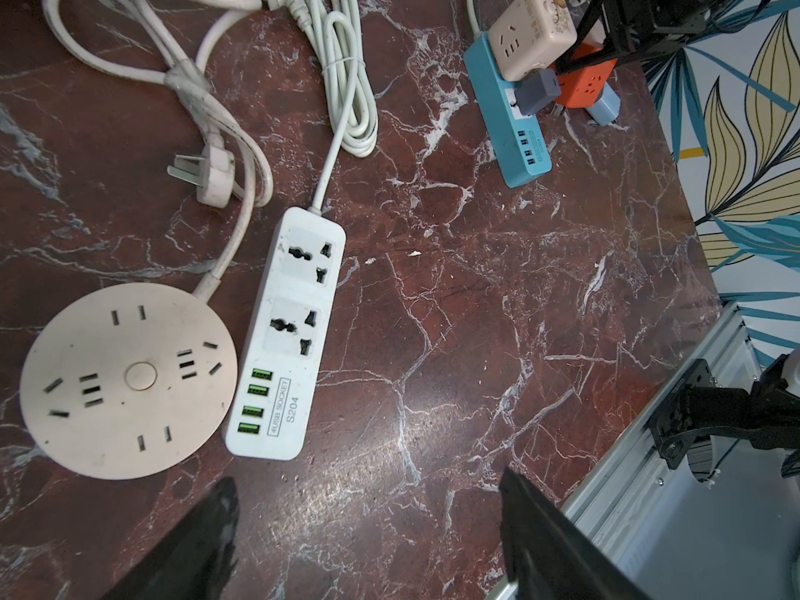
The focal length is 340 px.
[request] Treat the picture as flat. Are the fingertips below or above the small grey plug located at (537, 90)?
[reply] Below.
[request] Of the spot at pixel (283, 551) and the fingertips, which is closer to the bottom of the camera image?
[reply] The spot at pixel (283, 551).
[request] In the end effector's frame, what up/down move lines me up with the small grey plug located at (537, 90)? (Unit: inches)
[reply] Up by 4 inches.
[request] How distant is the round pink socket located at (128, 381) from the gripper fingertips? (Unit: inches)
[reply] 6 inches.
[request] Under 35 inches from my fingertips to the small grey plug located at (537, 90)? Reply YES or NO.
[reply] YES.
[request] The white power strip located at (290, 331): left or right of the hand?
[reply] Left.
